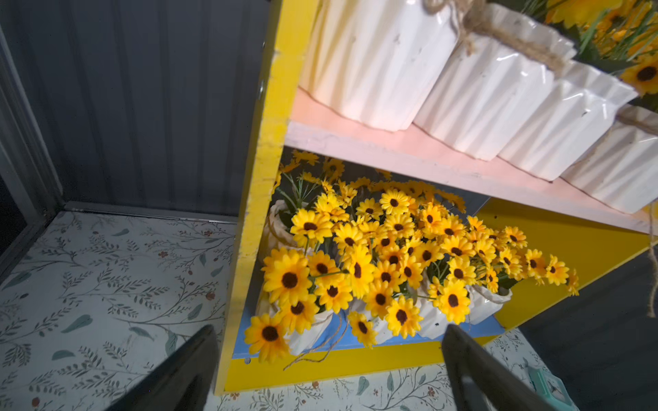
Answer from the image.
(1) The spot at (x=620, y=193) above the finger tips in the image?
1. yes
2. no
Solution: 1.
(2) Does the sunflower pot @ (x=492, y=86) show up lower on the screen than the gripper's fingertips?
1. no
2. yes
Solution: 1.
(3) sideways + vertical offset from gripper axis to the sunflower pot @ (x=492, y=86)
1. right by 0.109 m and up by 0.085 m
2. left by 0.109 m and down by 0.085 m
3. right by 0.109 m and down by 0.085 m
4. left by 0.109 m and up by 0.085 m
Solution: 1.
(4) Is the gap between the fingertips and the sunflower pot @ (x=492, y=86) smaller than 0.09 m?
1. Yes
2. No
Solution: 2.
